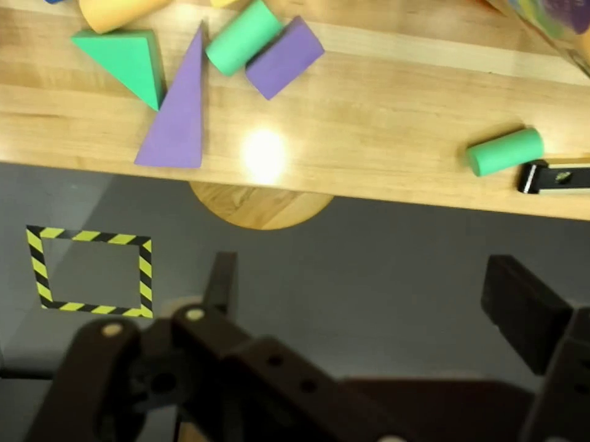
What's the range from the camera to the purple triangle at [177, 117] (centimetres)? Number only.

46.8

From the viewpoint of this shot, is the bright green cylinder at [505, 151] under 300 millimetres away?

No.

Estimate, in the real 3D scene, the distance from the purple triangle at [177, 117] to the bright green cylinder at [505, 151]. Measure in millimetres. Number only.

366

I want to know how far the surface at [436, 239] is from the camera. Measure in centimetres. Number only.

189.8

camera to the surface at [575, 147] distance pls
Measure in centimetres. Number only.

56.2

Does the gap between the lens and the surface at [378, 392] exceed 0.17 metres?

No.

